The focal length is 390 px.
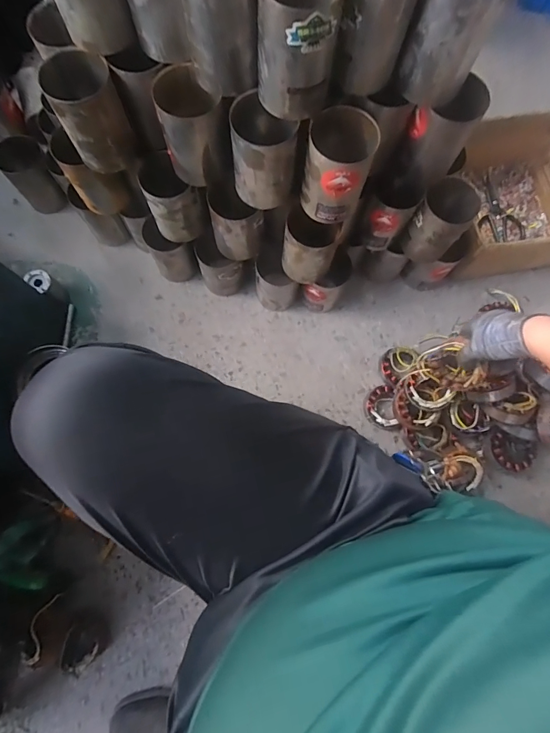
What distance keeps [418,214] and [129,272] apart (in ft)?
1.973

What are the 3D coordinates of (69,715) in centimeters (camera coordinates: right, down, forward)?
(-35.2, 59.6, 67.4)

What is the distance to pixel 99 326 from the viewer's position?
0.835 meters

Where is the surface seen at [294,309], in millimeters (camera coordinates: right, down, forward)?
(43, -125, 866)

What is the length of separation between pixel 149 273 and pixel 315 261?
0.405 meters

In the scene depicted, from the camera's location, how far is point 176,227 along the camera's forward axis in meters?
0.712

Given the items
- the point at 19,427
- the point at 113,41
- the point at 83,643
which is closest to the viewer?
the point at 19,427

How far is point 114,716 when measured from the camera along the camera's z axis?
66.8 centimetres

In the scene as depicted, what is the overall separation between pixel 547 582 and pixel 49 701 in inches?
33.64

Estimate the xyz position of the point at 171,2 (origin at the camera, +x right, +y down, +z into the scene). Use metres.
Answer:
(-0.122, -0.430, 0.466)

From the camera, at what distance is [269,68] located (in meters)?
0.461

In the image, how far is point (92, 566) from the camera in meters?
0.711

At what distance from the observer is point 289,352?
0.840 m

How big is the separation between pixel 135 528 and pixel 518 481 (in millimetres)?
785

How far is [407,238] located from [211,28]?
1.495 ft

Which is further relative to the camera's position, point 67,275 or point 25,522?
point 67,275

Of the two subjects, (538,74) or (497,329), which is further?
(538,74)

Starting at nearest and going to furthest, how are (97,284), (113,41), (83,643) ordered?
(113,41), (83,643), (97,284)

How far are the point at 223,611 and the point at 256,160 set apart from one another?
524 mm

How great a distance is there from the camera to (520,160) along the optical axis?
924 millimetres

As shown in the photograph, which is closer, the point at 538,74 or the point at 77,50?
the point at 77,50

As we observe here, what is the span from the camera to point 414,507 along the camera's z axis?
370 mm

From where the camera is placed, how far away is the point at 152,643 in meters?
0.705
